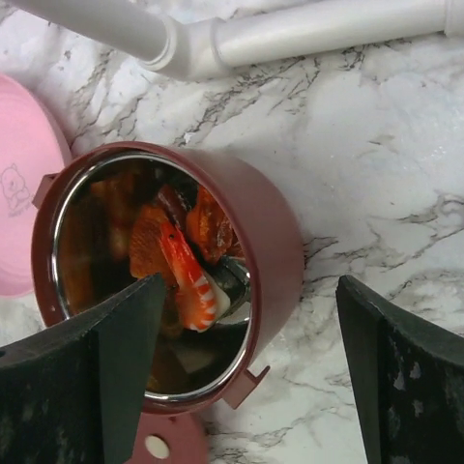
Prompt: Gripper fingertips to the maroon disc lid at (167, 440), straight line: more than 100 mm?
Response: yes

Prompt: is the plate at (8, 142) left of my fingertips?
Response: yes

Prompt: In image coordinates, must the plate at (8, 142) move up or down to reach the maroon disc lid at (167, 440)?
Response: down

